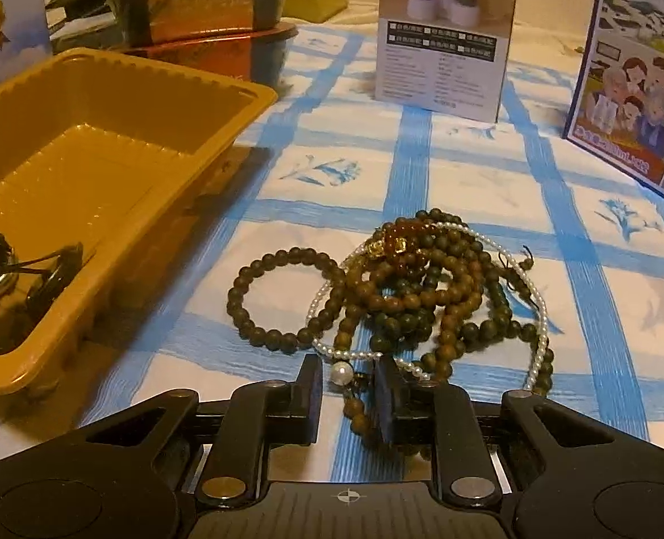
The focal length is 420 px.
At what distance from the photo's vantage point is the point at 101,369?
0.176m

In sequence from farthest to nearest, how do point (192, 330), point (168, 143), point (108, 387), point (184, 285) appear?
point (168, 143)
point (184, 285)
point (192, 330)
point (108, 387)

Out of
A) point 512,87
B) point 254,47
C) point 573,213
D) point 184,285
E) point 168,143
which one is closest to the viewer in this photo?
point 184,285

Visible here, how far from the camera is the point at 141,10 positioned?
1.044 feet

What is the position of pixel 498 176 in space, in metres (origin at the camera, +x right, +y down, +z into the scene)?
(0.131, -0.073, 0.310)

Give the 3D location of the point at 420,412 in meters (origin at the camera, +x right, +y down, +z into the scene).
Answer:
(0.019, 0.031, 0.088)

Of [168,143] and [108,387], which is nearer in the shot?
[108,387]

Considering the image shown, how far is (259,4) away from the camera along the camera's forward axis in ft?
1.153

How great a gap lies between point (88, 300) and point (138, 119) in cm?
22.9

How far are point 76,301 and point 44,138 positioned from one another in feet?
0.780

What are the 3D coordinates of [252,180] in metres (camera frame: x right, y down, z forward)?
(-0.059, -0.066, 0.304)

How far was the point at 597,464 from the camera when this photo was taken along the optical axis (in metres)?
0.055

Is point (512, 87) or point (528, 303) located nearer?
point (528, 303)

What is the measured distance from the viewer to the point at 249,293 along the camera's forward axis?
0.712 feet

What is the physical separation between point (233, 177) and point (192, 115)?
64 mm

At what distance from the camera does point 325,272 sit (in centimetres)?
23.0

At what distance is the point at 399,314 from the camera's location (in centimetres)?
19.3

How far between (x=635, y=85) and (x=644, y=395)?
0.296m

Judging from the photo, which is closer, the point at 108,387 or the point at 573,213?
the point at 108,387

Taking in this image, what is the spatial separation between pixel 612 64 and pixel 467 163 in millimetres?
188

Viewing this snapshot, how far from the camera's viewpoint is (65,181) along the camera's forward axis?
27.4cm

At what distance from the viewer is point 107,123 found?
32.0 centimetres

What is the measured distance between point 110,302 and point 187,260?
0.052m
